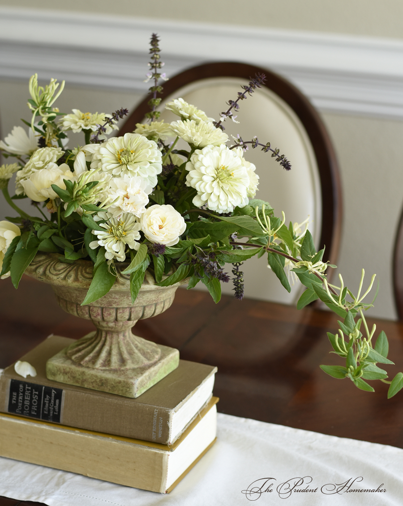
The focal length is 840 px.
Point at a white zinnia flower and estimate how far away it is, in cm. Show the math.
Pixel: (218, 178)
Endpoints: (199, 149), (235, 206)
Size in the image = sqrt((235 - 199)^2 + (206 - 149)^2) = 67 px
True size: about 7.3 cm
Depth = focal length * true size / size in the image = 840 * 7.3 / 67 = 91.5 cm
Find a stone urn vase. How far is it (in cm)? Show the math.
Pixel: (112, 332)
Endpoints: (51, 253), (148, 388)
Size in the image = sqrt((148 - 51)^2 + (388 - 253)^2) = 166 px
True size: about 19.6 cm
Depth = focal length * true size / size in the image = 840 * 19.6 / 166 = 99.2 cm
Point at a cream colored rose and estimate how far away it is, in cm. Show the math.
Pixel: (46, 181)
Endpoints: (26, 193), (69, 168)
Size in the image = sqrt((69 - 26)^2 + (193 - 168)^2) = 50 px
True size: about 5.5 cm
Depth = focal length * true size / size in the image = 840 * 5.5 / 50 = 92.4 cm
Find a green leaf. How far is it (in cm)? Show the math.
Pixel: (212, 230)
Endpoints: (188, 231), (237, 229)
Size in the image = sqrt((237 - 188)^2 + (231 - 229)^2) = 49 px
True size: about 5.3 cm
Depth = focal length * true size / size in the image = 840 * 5.3 / 49 = 90.9 cm
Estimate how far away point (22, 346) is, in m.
1.264
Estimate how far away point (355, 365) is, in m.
0.859
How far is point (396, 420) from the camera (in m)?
1.114
